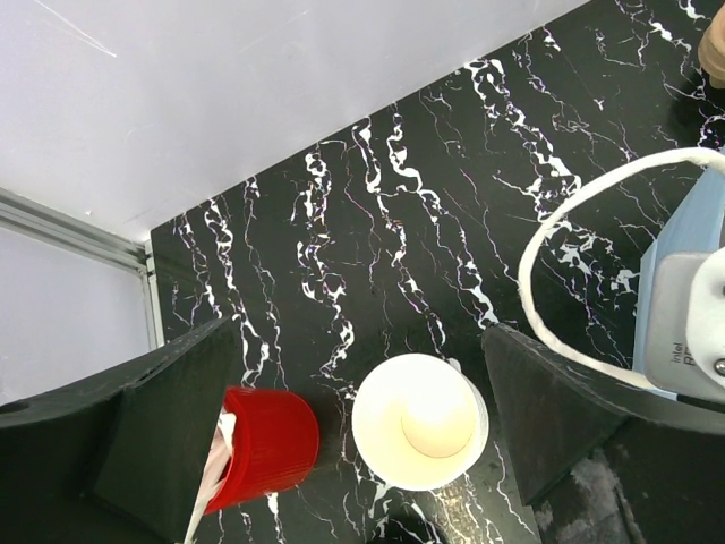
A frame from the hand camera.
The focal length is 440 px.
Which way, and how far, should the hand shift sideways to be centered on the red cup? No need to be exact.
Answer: 3 inches left
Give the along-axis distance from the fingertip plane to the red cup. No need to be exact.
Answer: ~3 inches
